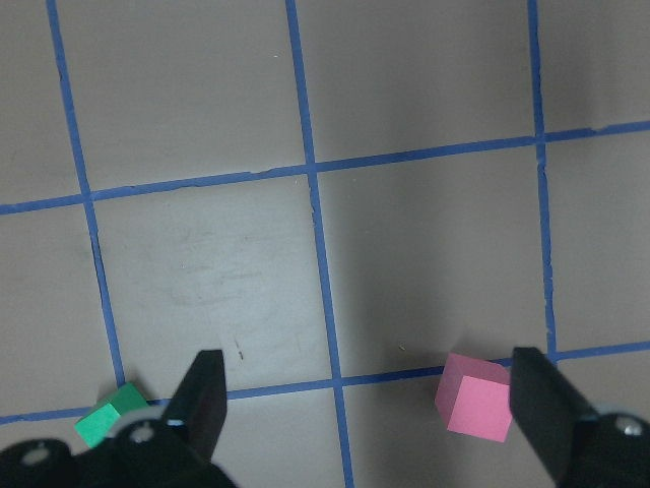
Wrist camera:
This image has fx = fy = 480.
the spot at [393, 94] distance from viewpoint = 484 mm
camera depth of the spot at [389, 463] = 539 mm
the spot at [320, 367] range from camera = 524 mm
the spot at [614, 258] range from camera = 508 mm
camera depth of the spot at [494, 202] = 499 mm
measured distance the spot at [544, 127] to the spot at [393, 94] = 160 mm
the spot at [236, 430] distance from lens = 534 mm
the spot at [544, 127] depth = 488 mm
